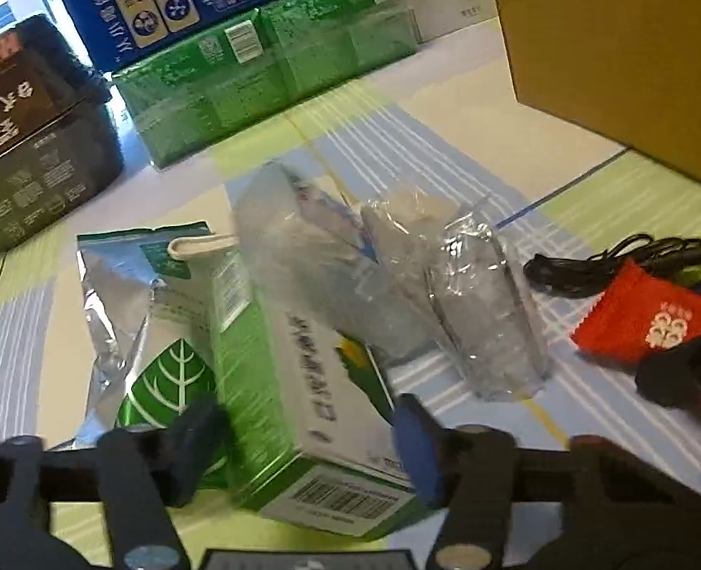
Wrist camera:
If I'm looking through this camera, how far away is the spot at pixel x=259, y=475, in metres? roughly 0.13 metres
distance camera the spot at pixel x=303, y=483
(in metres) roughly 0.13 metres
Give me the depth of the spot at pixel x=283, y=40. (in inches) roughly 16 inches
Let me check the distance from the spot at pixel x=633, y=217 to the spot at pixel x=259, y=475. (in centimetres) roughly 21 centimetres
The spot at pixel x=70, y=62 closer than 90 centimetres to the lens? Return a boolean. true
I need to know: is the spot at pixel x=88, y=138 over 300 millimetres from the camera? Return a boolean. true
